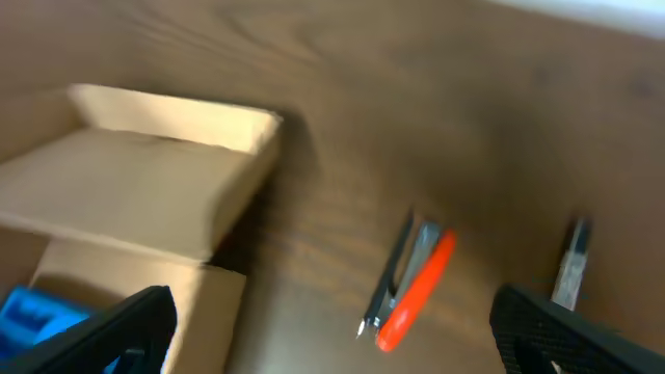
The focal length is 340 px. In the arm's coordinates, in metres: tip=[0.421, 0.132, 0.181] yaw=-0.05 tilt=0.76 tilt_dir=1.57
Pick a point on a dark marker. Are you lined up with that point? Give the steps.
Dark marker: at (570, 261)
Spot straight below the gripper: (341, 304)
Gap right in the picture ≈ 0.181 m
Gap up in the picture ≈ 0.032 m
Picture right, in the arm's axes = (cos(yaw), sin(yaw)) = (cos(-0.05), sin(-0.05)) = (0.999, -0.050)
Picture up, in the arm's axes = (-sin(yaw), cos(yaw)) = (0.050, 0.999)
Move = gap right × picture right + gap up × picture up = 0.181 × (0.999, -0.050) + 0.032 × (0.050, 0.999) = (0.182, 0.023) m
Goal = tip + move = (0.421, 0.132) + (0.182, 0.023) = (0.603, 0.155) m
Distance to move = √(0.182² + 0.023²) = 0.183 m
Lined up (within 0.02 m)? 0.183 ≥ 0.02, so no
